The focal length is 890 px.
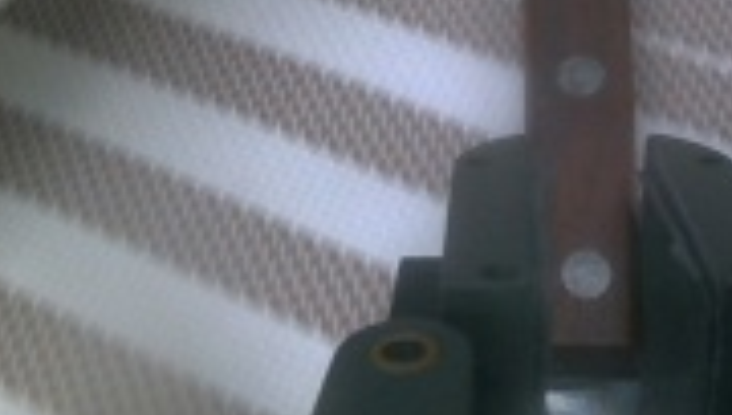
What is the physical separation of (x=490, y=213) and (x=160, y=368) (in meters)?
0.052

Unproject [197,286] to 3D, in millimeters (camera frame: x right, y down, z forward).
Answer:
(-21, 10, 118)

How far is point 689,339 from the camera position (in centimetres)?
7.3

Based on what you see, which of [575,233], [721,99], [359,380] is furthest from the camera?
[721,99]

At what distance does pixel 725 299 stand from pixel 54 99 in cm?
10.0

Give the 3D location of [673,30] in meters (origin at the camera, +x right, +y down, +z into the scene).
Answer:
(0.043, -0.025, 0.119)

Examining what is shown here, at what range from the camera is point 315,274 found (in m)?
0.115

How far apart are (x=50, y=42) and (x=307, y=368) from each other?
6.5cm

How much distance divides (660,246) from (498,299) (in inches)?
0.77

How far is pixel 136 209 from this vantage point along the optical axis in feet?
0.406

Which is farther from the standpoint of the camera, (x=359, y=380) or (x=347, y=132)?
(x=347, y=132)

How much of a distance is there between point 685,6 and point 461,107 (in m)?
0.036

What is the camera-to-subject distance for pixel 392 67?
125 millimetres

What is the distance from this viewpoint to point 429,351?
69mm

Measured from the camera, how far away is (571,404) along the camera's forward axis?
83 millimetres

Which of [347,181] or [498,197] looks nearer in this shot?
[498,197]

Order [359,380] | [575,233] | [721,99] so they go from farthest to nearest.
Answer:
[721,99] → [575,233] → [359,380]

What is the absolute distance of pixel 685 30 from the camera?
0.389ft

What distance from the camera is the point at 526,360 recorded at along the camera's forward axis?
0.235 ft

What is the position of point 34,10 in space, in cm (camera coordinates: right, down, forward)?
(-4.9, -3.0, 14.1)

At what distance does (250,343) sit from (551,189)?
44 mm

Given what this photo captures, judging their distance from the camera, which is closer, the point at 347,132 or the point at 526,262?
the point at 526,262

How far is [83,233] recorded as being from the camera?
0.124 m
